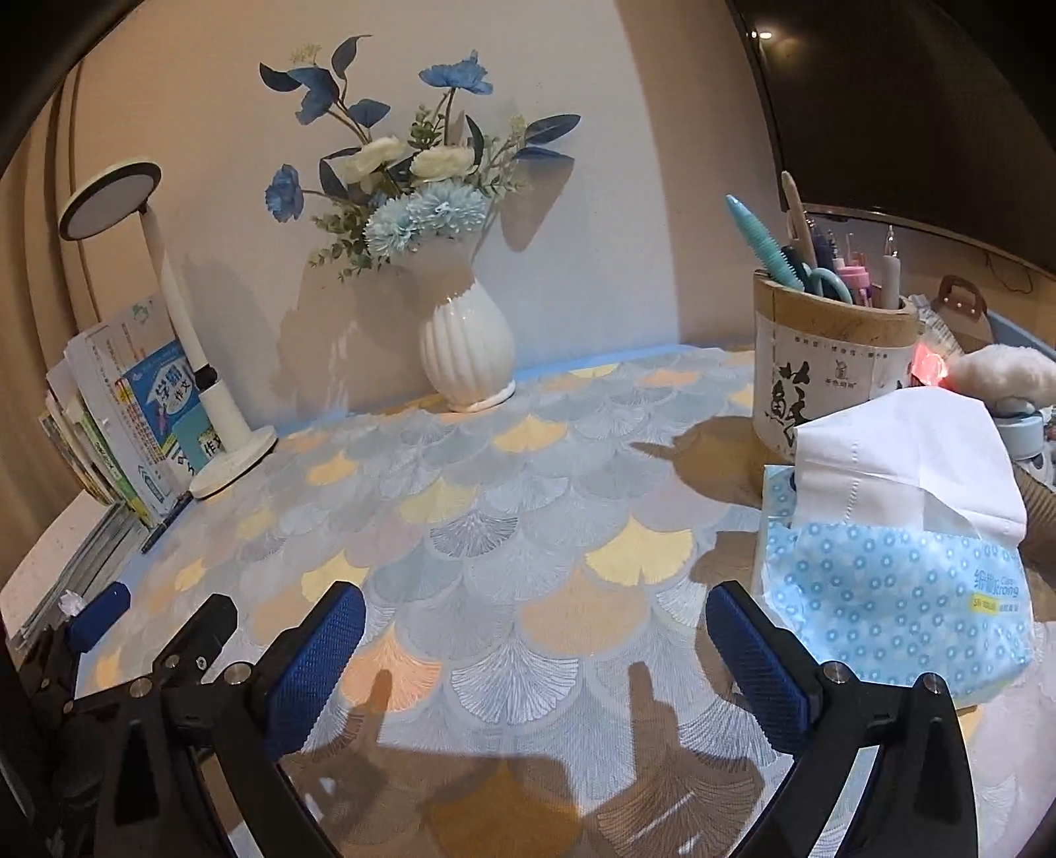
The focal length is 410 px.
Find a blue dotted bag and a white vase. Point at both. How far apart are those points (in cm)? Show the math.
Blue dotted bag: at (845, 591), depth ≈ 10.4 cm
White vase: at (463, 334), depth ≈ 34.2 cm
Gap across the image ≈ 23.0 cm
Depth gap = 34.2 − 10.4 = 23.8 cm
Straight-line distance = √(gap across the image² + depth gap²) = √(23.0² + 23.8²) = 33.1 cm
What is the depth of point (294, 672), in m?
0.067
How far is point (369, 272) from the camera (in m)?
0.401
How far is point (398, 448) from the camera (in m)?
0.352
